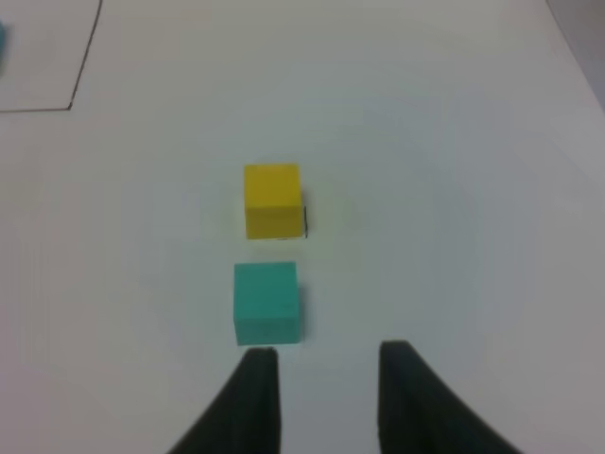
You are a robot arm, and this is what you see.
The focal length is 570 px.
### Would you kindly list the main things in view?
Yellow block, teal block, black gripper fingers, pale surface

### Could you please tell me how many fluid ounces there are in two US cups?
There are 16 US fluid ounces in two US cups.

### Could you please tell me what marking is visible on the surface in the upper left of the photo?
Thin dark lines meeting at a corner

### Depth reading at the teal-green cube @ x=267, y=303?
35.6 cm.

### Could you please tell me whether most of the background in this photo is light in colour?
Yes, it is.

